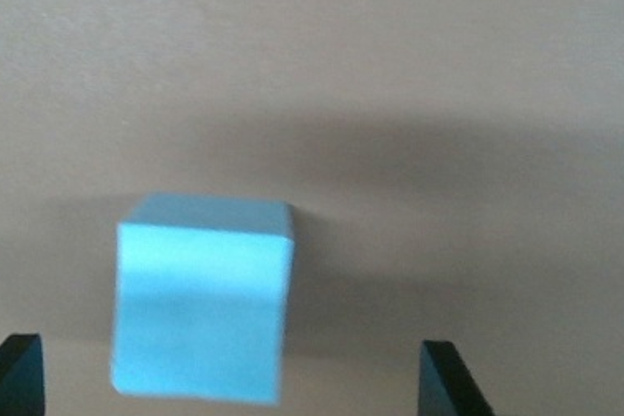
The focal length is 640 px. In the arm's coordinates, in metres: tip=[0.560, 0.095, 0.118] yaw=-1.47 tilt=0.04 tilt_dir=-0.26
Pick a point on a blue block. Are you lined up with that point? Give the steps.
Blue block: at (203, 261)
Spot straight below the gripper: (240, 312)
Offset right in the image ≈ -0.012 m
Offset up in the image ≈ 0.017 m
Image right, in the arm's axes = (cos(yaw), sin(yaw)) = (cos(-1.47), sin(-1.47)) = (0.101, -0.995)
Image up, in the arm's axes = (-sin(yaw), cos(yaw)) = (0.995, 0.101)
Move = offset right × image right + offset up × image up = -0.012 × (0.101, -0.995) + 0.017 × (0.995, 0.101) = (0.016, 0.014) m
Target = tip + move = (0.560, 0.095) + (0.016, 0.014) = (0.576, 0.109) m
Distance to move = √(0.016² + 0.014²) = 0.021 m
Lined up (within 0.02 m)? 0.021 ≥ 0.02, so no
